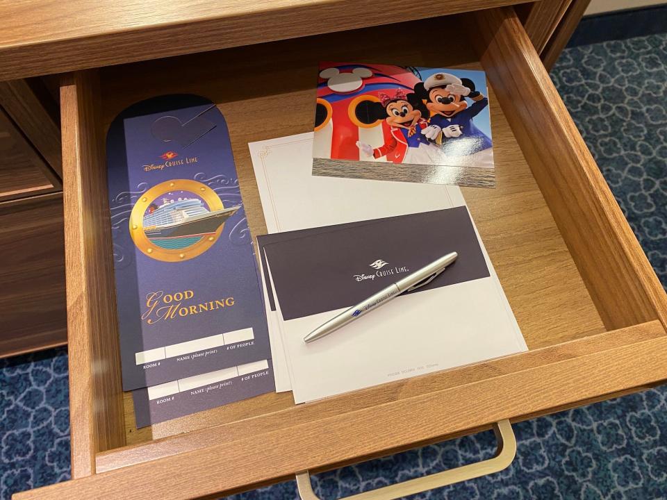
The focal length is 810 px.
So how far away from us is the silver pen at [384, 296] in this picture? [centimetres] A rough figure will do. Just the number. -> 63
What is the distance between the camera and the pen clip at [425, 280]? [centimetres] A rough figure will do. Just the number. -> 64
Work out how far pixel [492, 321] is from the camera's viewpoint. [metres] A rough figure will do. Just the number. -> 0.63
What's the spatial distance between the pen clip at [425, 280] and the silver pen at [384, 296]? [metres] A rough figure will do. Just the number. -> 0.04
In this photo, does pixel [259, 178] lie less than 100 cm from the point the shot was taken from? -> Yes.
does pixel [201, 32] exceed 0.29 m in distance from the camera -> Yes.
